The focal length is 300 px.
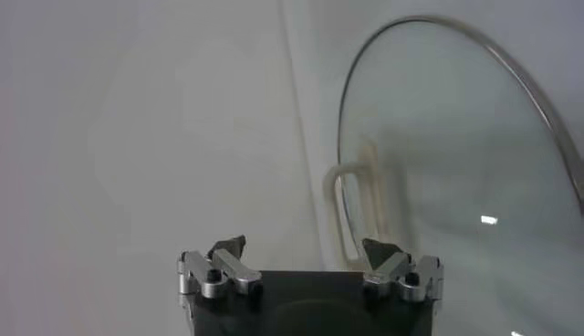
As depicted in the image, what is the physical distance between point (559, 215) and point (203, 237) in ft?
1.700

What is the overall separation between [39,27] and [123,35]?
0.120m

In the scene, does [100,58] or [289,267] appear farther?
[289,267]

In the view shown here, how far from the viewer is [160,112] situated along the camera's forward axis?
0.518 metres

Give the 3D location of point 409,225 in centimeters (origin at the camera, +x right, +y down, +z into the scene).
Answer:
(9.6, 4.6, 24.9)

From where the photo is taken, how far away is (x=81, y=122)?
0.496 m

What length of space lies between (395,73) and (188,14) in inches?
16.79

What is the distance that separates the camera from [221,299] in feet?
0.470

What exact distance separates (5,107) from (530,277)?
67.6 cm

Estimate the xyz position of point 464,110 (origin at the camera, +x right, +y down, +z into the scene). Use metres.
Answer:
(0.098, -0.034, 0.172)

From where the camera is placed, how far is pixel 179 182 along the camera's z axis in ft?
1.755

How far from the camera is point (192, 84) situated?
52.2 cm

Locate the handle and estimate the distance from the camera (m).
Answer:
(349, 212), 0.368 m

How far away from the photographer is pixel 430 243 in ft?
0.744

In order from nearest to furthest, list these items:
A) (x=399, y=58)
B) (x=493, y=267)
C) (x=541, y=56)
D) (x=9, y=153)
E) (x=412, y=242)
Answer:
(x=541, y=56), (x=493, y=267), (x=399, y=58), (x=412, y=242), (x=9, y=153)

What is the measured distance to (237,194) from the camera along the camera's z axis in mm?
556

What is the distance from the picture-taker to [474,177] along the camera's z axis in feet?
0.569

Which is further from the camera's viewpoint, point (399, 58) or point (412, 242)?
point (412, 242)
